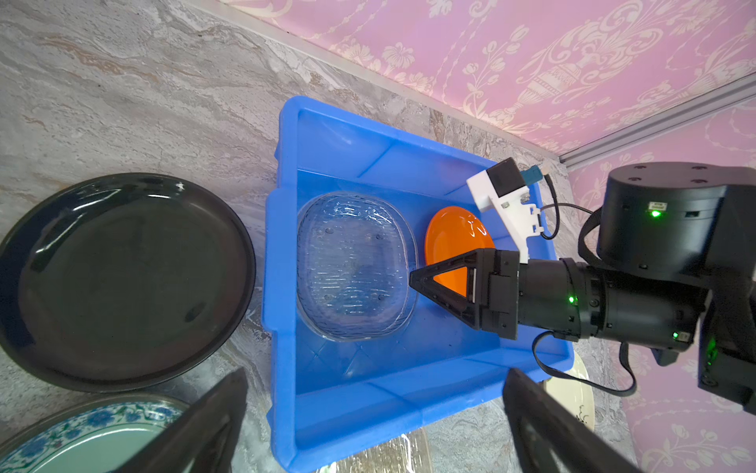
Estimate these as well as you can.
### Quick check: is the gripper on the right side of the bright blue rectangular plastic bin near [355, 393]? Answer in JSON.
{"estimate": true}

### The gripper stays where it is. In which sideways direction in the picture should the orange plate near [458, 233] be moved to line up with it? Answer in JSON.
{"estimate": "left"}

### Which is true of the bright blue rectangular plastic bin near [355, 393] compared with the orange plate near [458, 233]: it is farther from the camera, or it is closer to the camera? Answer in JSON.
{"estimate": "closer"}

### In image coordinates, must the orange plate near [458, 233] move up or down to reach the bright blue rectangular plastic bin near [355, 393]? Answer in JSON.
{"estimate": "down"}

